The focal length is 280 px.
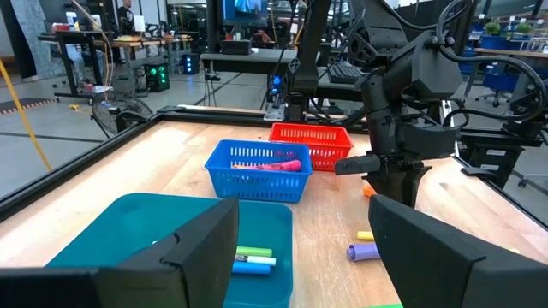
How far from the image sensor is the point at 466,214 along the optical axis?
410mm

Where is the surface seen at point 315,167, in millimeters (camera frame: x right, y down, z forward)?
(73, 20, 515)

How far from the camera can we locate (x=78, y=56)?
3.434m

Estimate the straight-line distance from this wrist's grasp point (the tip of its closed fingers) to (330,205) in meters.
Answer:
0.320

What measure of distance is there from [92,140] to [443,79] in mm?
2842

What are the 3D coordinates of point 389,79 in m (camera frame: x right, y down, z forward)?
(0.137, -0.094, 0.334)

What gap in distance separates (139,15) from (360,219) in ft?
13.364

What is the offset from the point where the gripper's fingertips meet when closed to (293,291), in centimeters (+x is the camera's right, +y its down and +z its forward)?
(0.7, 11.4, 16.4)

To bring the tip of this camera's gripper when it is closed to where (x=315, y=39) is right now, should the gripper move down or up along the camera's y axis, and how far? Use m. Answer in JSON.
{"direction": "up", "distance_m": 0.276}

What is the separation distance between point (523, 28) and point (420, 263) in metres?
4.656

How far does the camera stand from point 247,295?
26.4 centimetres

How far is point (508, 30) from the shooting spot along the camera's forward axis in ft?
11.183

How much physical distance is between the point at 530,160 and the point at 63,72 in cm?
542.5

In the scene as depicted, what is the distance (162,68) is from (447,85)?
3.837 metres

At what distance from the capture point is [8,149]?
7.276 feet

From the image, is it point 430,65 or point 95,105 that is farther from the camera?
point 95,105

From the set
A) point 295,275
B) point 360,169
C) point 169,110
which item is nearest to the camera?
point 295,275

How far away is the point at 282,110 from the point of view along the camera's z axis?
779mm

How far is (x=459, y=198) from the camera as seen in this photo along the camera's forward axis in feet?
1.483

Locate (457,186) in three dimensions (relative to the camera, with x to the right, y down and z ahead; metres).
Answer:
(0.325, 0.053, 0.493)

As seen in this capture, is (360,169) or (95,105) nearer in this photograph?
(360,169)

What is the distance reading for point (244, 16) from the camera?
1120 mm

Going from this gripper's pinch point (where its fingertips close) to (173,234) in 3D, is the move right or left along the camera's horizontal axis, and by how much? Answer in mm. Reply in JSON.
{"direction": "left", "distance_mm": 38}

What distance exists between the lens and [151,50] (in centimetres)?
418.6

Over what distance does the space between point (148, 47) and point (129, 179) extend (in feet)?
12.200

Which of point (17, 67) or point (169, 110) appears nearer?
point (169, 110)

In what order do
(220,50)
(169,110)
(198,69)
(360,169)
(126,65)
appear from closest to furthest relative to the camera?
(360,169), (169,110), (220,50), (126,65), (198,69)
